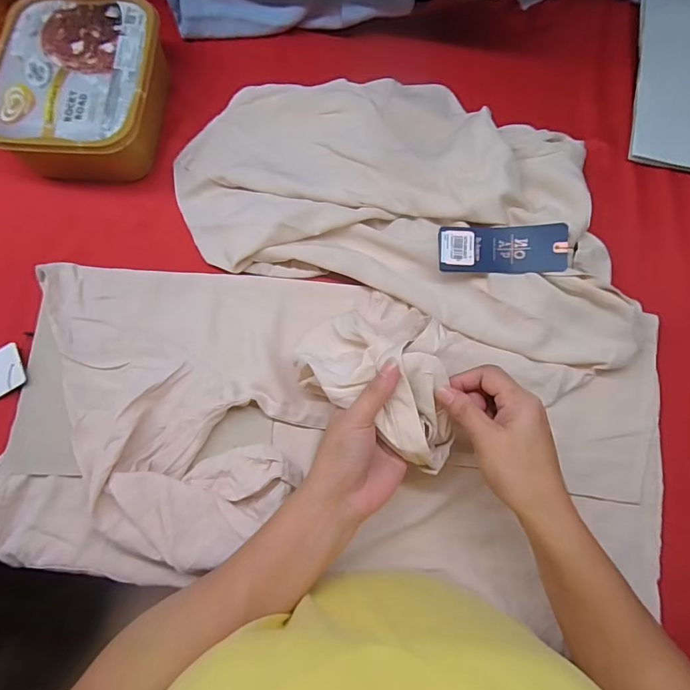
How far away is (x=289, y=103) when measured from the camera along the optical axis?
512 mm

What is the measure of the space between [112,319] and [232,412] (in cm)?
16.4

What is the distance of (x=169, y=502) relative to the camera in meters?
0.37

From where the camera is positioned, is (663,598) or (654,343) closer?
(663,598)

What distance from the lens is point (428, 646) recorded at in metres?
0.23

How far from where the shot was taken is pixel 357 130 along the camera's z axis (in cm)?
49.5

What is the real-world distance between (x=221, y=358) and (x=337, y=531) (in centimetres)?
20.6

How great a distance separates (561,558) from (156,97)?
0.61 meters

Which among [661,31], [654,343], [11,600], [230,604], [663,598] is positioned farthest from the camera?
[11,600]

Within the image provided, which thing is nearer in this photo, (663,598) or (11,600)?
(663,598)

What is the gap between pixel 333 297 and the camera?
45.1 centimetres

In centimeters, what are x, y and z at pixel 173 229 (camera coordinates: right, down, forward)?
(-18.8, -12.6, 47.4)

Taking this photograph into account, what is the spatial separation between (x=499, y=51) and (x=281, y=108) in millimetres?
276

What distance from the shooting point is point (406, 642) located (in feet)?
0.77

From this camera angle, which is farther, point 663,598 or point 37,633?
point 37,633

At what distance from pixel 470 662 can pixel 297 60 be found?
2.034 ft

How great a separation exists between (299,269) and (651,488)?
400 mm

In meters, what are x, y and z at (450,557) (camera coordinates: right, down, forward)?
(0.093, 0.189, 0.382)

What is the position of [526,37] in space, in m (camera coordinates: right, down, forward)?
(0.224, -0.379, 0.540)

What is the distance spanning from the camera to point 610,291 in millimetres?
404

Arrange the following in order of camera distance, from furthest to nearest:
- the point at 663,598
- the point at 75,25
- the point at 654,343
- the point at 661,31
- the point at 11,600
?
1. the point at 11,600
2. the point at 661,31
3. the point at 75,25
4. the point at 654,343
5. the point at 663,598

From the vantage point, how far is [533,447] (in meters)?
0.30

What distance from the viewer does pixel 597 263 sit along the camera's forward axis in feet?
1.38
